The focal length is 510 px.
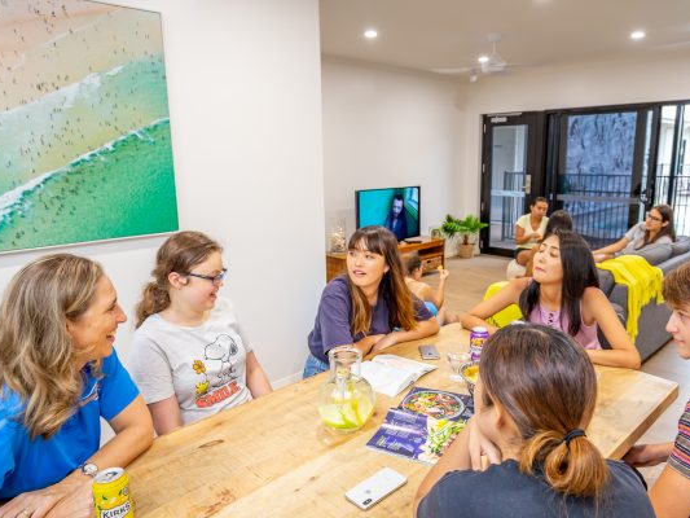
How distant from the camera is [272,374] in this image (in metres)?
3.11

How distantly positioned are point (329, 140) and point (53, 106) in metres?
3.63

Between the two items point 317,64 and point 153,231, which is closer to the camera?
point 153,231

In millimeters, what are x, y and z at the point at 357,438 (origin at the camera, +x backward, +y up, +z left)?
(-1277, -449, -35)

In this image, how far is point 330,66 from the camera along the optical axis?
5438 mm

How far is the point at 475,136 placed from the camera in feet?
23.6

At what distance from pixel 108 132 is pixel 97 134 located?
0.14 feet

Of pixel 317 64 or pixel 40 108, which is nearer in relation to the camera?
pixel 40 108

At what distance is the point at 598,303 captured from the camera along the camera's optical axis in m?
1.92

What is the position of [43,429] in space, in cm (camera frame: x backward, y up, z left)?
(-106, -34, 60)

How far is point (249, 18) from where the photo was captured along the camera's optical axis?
8.86 feet

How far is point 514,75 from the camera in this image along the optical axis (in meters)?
6.54

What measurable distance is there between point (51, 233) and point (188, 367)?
39.7 inches

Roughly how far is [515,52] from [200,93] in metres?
3.75

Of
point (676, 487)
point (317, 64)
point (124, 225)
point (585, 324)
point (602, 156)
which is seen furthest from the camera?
point (602, 156)

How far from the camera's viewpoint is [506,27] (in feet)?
13.5

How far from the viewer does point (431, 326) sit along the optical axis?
206 cm

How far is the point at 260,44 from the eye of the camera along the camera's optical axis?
9.09ft

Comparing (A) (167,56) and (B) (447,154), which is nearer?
(A) (167,56)

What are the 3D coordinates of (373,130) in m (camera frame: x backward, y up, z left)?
(-6.00, 1.52, -0.35)

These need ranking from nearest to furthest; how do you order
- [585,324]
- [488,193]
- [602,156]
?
[585,324], [602,156], [488,193]

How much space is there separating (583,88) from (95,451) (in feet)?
20.9

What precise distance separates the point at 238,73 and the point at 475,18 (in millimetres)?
2129
